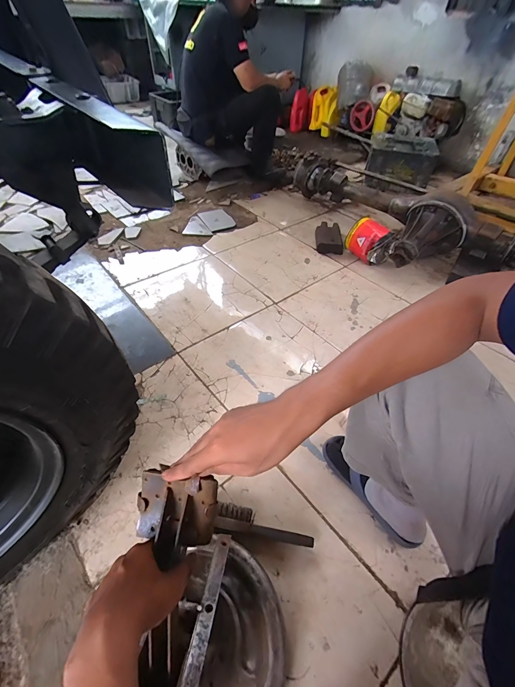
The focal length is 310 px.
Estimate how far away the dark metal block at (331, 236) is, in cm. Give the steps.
Endpoints: (324, 221), (324, 255)
Physical size ≈ 15.7 cm
Size in the image = 255 - 221 = 34 px
Depth = focal length × physical size / size in the image = 310 × 15.7 / 34 = 143.1 cm
